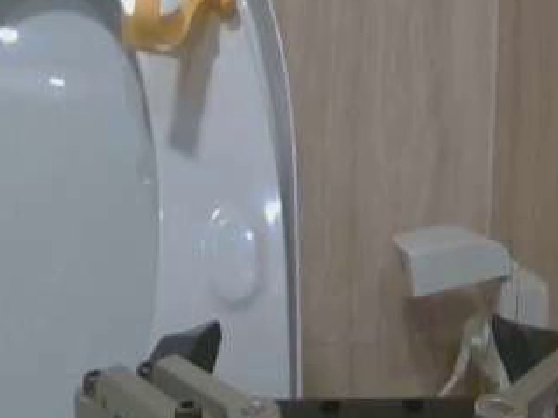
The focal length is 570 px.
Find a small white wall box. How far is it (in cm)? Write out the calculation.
Pixel: (443, 256)
Opposite edges: (405, 266), (501, 245)
Size in the image = sqrt((501 - 405)^2 + (266 - 245)^2) = 98 px
Physical size ≈ 10.9 cm
Distance from the camera = focal length * physical size / size in the image = 570 * 10.9 / 98 = 63.4 cm
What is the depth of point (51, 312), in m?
0.396
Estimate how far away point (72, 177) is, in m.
0.413
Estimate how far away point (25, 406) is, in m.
0.379
